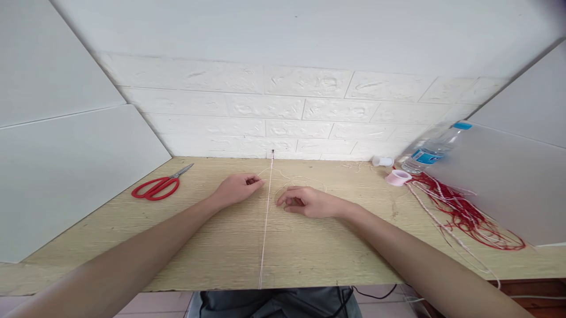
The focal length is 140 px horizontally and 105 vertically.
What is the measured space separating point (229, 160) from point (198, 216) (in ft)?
0.90

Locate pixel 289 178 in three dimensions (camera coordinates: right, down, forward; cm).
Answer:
(0.9, 7.8, 41.8)

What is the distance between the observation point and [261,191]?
0.37 m

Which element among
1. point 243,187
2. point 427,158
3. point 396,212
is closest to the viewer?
point 243,187

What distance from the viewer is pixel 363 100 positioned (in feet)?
1.18

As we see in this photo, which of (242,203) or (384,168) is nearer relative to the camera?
(242,203)

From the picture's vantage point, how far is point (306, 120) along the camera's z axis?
39.5 cm

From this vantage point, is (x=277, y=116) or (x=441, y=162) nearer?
(x=277, y=116)

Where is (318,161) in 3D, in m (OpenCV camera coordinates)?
(0.119, 0.014, 0.512)

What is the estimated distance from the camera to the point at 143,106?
0.36 metres

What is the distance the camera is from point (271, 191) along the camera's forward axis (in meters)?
0.38

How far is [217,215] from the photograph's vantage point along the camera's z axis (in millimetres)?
313

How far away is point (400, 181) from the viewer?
16.56 inches

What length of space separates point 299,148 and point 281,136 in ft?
0.28

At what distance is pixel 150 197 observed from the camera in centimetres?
34.2

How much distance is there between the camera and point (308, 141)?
0.46m

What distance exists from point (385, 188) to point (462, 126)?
29.6 cm

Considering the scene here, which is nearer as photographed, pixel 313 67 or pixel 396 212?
pixel 313 67

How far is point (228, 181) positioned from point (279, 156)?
0.764ft

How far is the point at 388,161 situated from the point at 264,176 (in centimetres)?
43.4

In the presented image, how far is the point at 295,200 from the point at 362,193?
0.638 feet

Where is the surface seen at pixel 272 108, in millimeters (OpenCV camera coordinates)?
(-36, -176, 365)

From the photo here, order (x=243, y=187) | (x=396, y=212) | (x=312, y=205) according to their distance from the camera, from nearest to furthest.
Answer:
(x=312, y=205)
(x=243, y=187)
(x=396, y=212)
